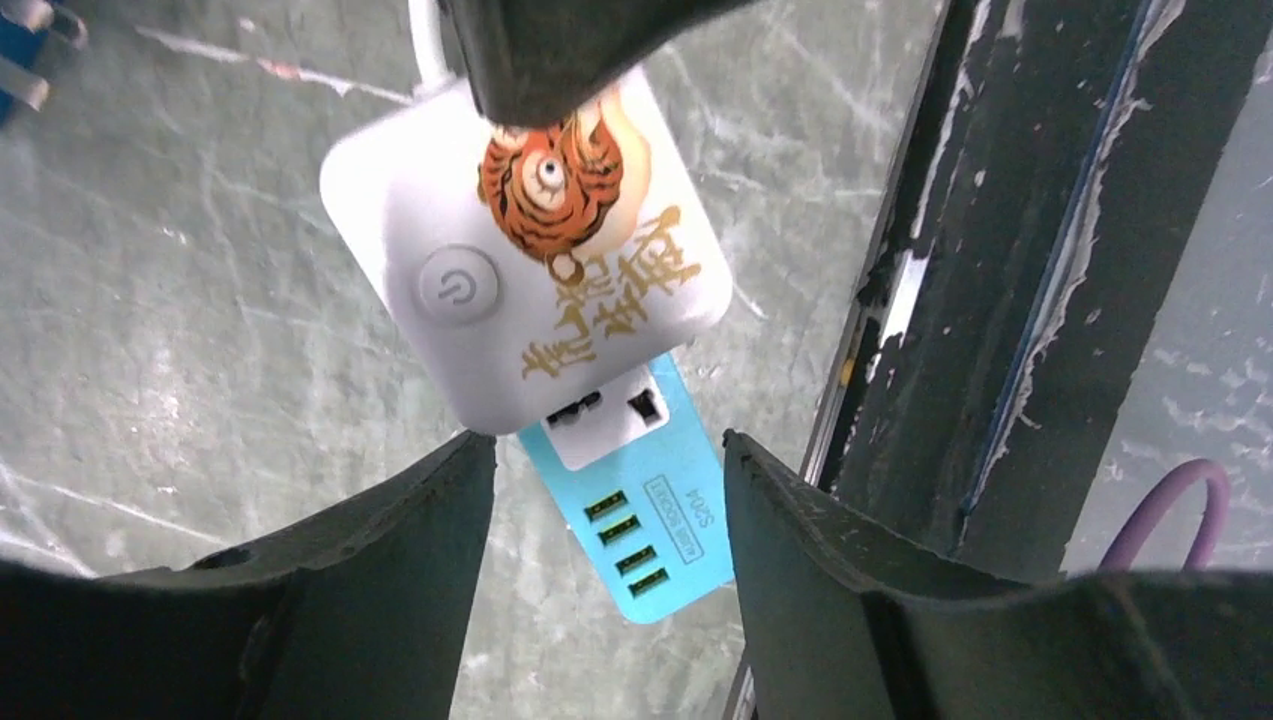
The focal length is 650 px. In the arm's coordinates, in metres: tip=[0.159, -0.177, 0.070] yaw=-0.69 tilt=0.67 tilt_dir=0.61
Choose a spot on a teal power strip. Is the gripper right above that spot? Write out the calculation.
Teal power strip: at (646, 525)
Going straight down, the gripper lands at: (587, 397)
Gap right in the image ≈ 0.017 m
Gap up in the image ≈ -0.041 m
Image right, in the arm's axes = (cos(yaw), sin(yaw)) = (cos(-0.69), sin(-0.69)) = (0.771, -0.637)
Image up, in the arm's axes = (-sin(yaw), cos(yaw)) = (0.637, 0.771)
Move = gap right × image right + gap up × image up = 0.017 × (0.771, -0.637) + (-0.041) × (0.637, 0.771) = (-0.013, -0.042) m
New position = tip + move = (0.159, -0.177) + (-0.013, -0.042) = (0.146, -0.219) m
Length of the move = √((-0.013)² + (-0.042)²) = 0.044 m
Lined up (within 0.02 m)? 0.044 ≥ 0.02, so no
